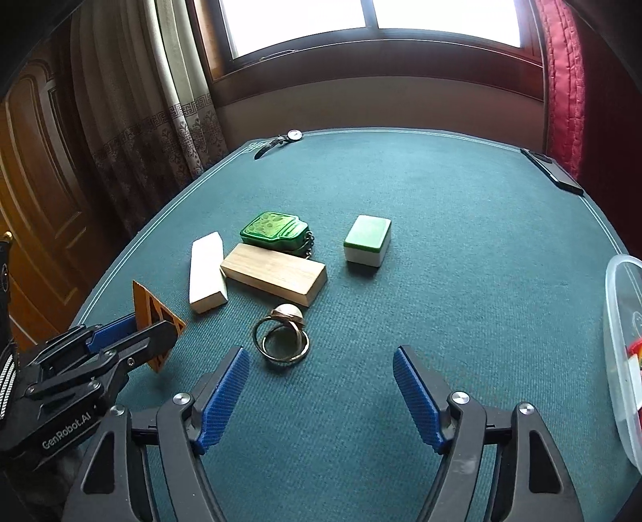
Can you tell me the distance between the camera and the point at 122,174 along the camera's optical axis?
649mm

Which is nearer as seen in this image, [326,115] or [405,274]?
[405,274]

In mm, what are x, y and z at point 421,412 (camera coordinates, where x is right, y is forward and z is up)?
(36, 76, -47)

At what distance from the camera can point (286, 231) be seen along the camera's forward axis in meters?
0.204

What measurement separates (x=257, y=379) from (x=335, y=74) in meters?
0.732

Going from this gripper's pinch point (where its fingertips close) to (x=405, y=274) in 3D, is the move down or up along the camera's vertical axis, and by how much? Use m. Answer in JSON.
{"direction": "up", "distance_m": 0.044}

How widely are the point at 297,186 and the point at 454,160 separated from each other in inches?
9.43

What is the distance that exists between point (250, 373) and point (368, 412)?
7.7 cm

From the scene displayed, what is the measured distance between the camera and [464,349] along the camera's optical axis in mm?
133

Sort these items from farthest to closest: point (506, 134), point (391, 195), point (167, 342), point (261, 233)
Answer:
point (506, 134) > point (391, 195) > point (261, 233) > point (167, 342)

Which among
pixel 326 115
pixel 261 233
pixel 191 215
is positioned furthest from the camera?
pixel 326 115

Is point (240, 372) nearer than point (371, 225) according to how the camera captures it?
Yes

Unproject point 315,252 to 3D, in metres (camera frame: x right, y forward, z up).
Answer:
(-0.006, 0.212, 0.026)

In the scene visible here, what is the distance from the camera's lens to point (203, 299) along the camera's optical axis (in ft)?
0.591

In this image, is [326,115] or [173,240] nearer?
[173,240]

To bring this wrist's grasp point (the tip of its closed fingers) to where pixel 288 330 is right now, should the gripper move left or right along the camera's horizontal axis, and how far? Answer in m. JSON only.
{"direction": "left", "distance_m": 0.024}

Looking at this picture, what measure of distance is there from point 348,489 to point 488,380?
0.330ft

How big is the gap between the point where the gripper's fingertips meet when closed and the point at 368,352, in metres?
0.032

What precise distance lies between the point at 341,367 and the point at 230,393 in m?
0.072

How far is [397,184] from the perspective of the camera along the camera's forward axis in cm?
26.8

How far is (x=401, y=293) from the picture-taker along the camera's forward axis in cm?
16.9

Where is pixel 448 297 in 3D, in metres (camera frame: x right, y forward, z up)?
(0.089, 0.159, -0.010)

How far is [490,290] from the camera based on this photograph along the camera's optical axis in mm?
155

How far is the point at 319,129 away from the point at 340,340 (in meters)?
0.695

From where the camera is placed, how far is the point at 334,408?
4.98 inches

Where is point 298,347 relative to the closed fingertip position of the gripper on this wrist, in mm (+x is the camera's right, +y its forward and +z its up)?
(-16, 23, -4)

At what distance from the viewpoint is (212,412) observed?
70 millimetres
